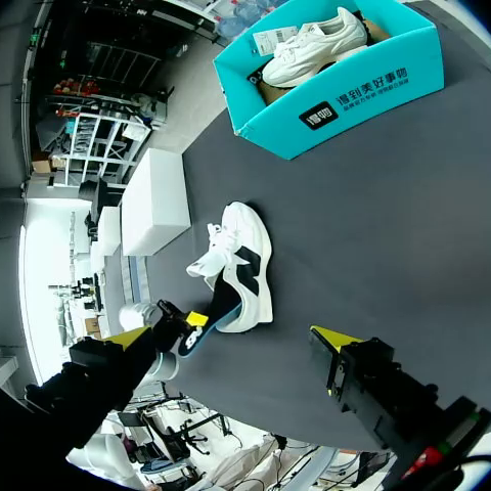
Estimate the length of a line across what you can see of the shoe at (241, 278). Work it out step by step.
True size ≈ 24.3 cm
Edges: (213, 225), (264, 322)
Size in the image = √((264 − 213)² + (322 − 225)²) = 110 px
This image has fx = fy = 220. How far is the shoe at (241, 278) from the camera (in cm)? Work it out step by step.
Distance from the camera = focal length × true size ÷ size in the image = 220 × 24.3 ÷ 110 = 48.6 cm
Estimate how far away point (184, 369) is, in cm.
78.3
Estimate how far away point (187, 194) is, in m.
0.718
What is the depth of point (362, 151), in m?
0.301
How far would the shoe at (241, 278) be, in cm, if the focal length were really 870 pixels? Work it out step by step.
Distance from the camera = focal length × true size ÷ size in the image = 870 × 24.3 ÷ 110 = 192.2 cm
